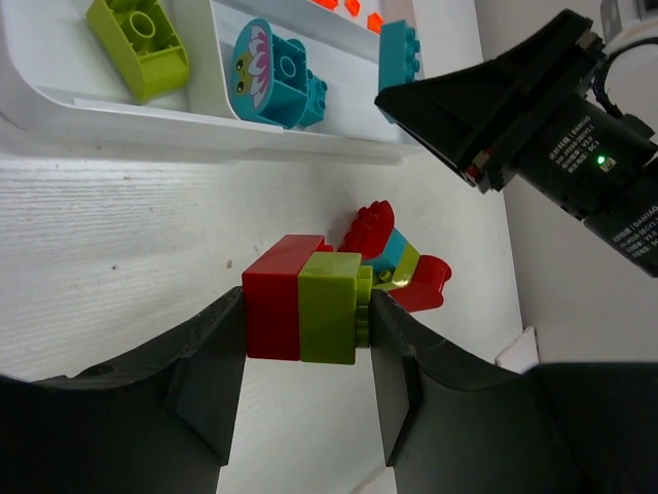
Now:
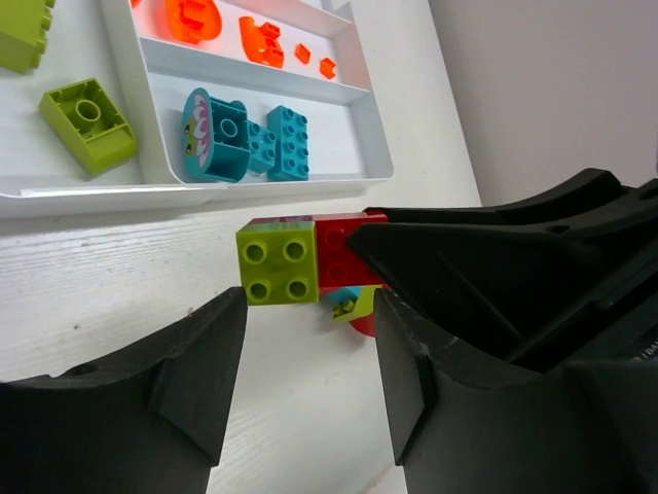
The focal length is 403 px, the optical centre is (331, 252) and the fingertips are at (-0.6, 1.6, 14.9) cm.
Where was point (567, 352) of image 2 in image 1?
out of view
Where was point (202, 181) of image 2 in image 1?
[256, 121]
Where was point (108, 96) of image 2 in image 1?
[164, 12]
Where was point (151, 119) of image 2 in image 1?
[208, 45]
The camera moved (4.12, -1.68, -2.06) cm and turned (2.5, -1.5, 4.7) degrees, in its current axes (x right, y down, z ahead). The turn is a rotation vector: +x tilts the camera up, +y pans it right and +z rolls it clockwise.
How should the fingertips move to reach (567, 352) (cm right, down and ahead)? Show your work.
In image 1: out of view, so can't triangulate
Depth by eye ≈ 15.6 cm
Right of the camera = (x - centre x) * depth / focal length = (567 - 331) * 15.6 / 403 = 9.1 cm
Down from the camera = (y - centre y) * depth / focal length = (352 - 252) * 15.6 / 403 = 3.9 cm
Offset = (right, down, depth) - fingertips = (9.1, 3.9, 15.6) - (-0.6, 1.6, 14.9) = (9.7, 2.3, 0.7) cm
Is that point where the fingertips would close? no
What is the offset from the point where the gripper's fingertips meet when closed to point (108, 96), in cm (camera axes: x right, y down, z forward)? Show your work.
In image 1: (164, 12)
Lens distortion: small
Without the rotation = (164, 12) rotated by (-2.5, 1.5, -4.7) degrees = (162, 51)
Disparity in x = 162 - 108 = 54 px
Pixels from centre = 162 - 331 = -169 px
Depth = (focal length * move right - pixels from centre * move ahead) / disparity = (403 * 4.12 - (-169) * (-2.06)) / 54 = (1660.36 - 348.14) / 54 = 1312.22 / 54 = 24.3 cm
Right of the camera ≈ -13.6 cm
Down from the camera ≈ -9.5 cm
Offset = (right, down, depth) - fingertips = (-13.6, -9.5, 24.3) - (-0.6, 1.6, 14.9) = (-13.0, -11.1, 9.4) cm
Is that point where the fingertips would close? no
